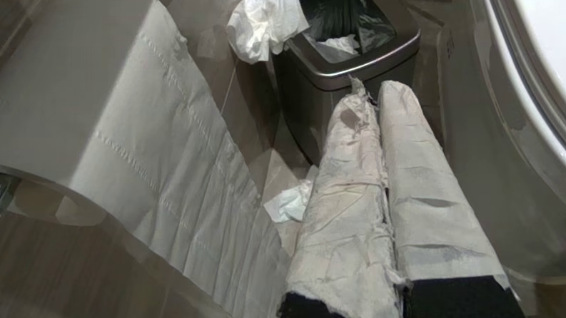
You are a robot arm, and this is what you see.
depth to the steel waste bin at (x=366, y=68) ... 59.6 cm.
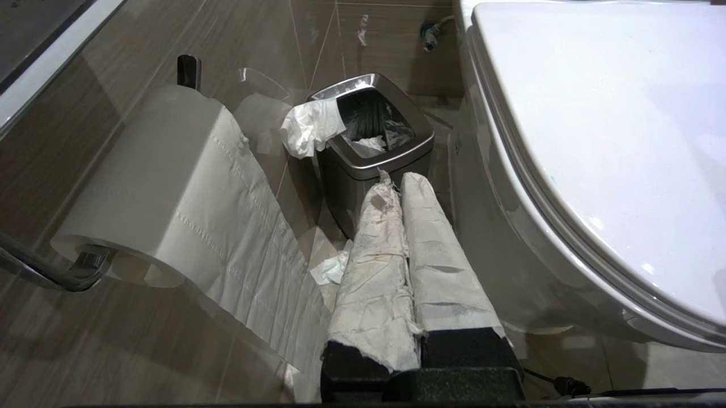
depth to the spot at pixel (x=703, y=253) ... 32.1 cm.
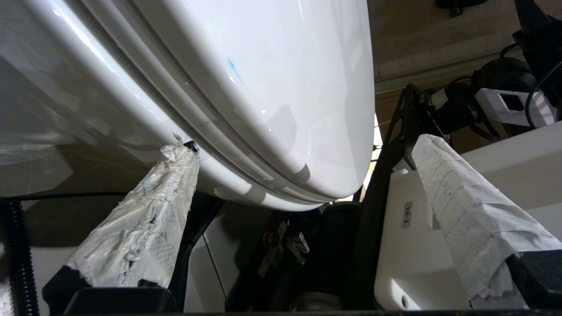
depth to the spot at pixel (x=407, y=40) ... 151.8 cm.
